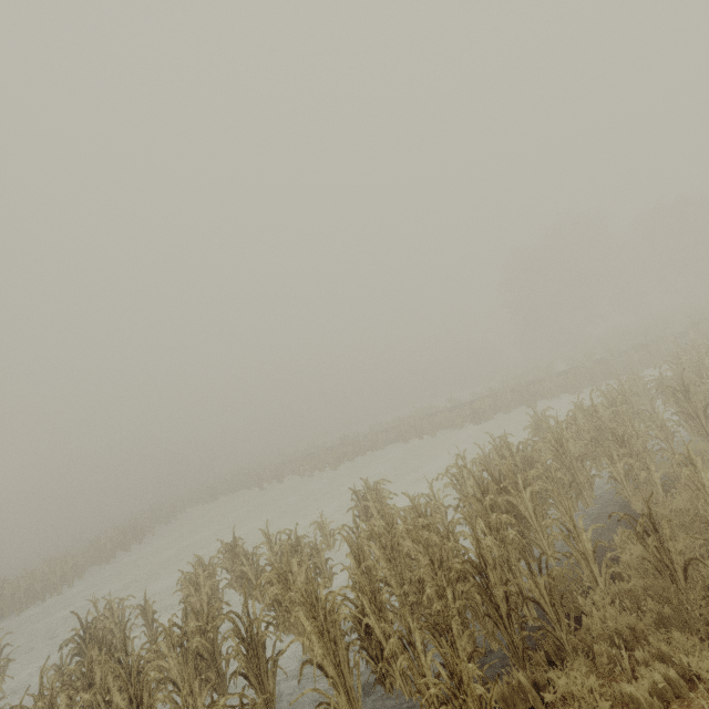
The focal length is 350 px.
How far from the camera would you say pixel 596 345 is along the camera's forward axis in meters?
31.5

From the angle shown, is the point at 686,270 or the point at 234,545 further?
the point at 686,270

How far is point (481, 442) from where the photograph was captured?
19.0 metres

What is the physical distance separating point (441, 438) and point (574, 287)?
89.5 feet

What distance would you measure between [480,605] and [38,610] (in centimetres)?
2500

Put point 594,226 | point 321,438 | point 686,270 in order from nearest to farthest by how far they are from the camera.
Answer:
point 686,270
point 594,226
point 321,438

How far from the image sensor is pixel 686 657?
12.0 ft

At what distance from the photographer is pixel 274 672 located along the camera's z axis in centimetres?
547

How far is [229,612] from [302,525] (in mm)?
10769

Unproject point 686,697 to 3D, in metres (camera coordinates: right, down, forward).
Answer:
(3.40, 3.51, 3.63)

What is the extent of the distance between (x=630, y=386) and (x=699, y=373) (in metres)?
2.75

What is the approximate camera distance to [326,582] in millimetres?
8875

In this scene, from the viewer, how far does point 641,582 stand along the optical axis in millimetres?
4629

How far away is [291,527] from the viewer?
648 inches

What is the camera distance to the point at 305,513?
1820cm

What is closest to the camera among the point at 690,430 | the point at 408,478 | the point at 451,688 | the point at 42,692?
the point at 451,688

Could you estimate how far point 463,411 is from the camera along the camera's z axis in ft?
81.0

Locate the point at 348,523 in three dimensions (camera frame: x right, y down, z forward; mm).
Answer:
(-240, 6653, 13961)

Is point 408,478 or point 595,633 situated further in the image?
point 408,478

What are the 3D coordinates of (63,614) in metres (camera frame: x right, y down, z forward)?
(-13.33, 11.91, 16.25)
